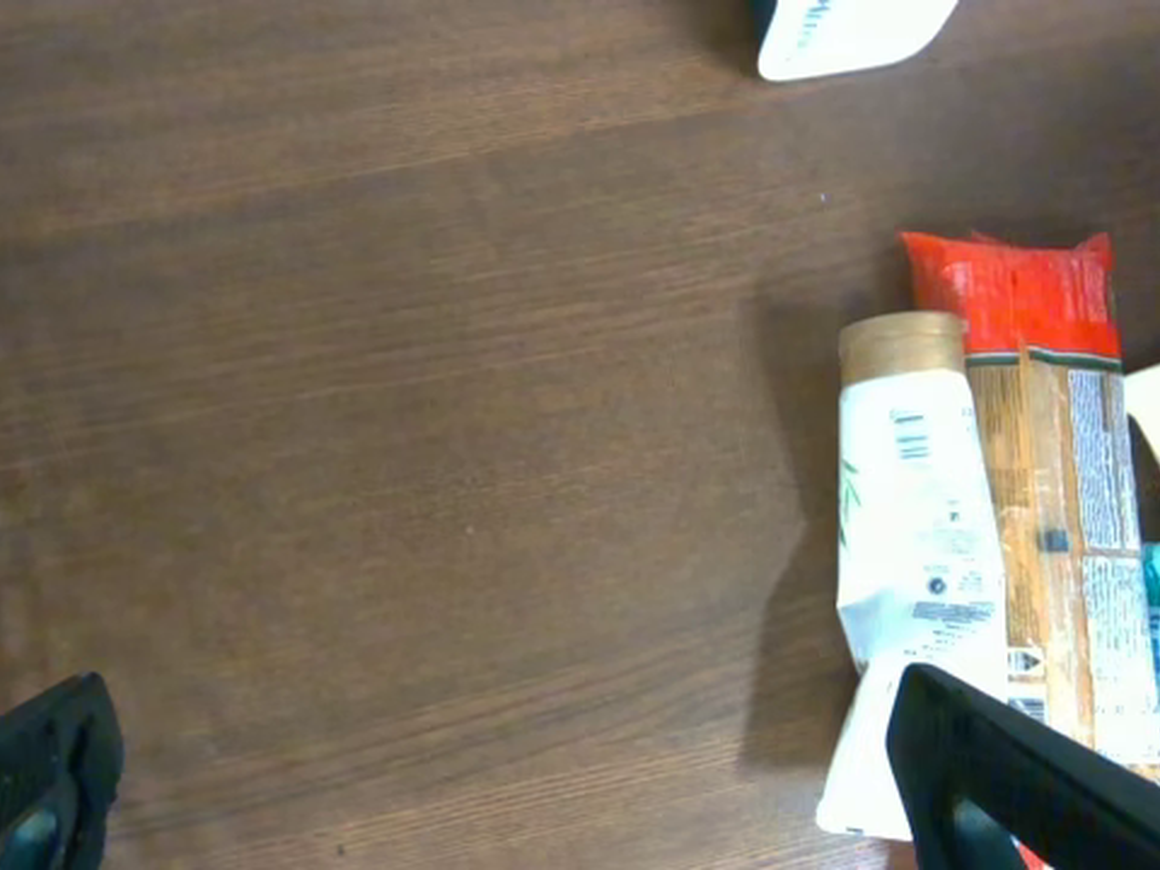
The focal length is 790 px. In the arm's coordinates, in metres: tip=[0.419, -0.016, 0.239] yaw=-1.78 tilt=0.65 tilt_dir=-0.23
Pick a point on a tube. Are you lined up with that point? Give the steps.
Tube: pixel (914, 544)
Going straight down, the gripper lands at: (498, 623)
Gap right in the picture ≈ 0.167 m
Gap up in the picture ≈ 0.032 m
Picture right, in the arm's axes = (cos(yaw), sin(yaw)) = (cos(-1.78), sin(-1.78)) = (-0.208, -0.978)
Picture up, in the arm's axes = (-sin(yaw), cos(yaw)) = (0.978, -0.208)
Move = gap right × picture right + gap up × picture up = 0.167 × (-0.208, -0.978) + 0.032 × (0.978, -0.208) = (-0.003, -0.170) m
New position = tip + move = (0.419, -0.016) + (-0.003, -0.170) = (0.416, -0.186) m
Length of the move = √((-0.003)² + (-0.170)²) = 0.170 m
Lined up (within 0.02 m)? 0.170 ≥ 0.02, so no
